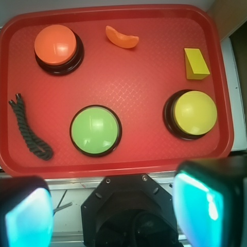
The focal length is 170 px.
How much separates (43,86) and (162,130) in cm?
21.7

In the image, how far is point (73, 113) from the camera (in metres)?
0.283

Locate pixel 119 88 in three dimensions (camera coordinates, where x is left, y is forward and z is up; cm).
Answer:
(0.7, 29.3, 6.1)

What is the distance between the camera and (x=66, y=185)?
28.4cm

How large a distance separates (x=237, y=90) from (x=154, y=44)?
18.4cm

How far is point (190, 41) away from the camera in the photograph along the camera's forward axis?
0.311 m

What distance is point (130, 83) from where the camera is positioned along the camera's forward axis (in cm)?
29.5

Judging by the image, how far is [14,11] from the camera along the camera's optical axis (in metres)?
0.277

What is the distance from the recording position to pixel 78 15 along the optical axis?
11.43 inches

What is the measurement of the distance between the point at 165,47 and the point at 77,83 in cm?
17.0

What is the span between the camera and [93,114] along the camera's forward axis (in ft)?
0.844

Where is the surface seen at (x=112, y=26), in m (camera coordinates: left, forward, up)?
(0.019, 0.303, 0.176)

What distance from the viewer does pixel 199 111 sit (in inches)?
10.56

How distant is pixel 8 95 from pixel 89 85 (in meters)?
0.143
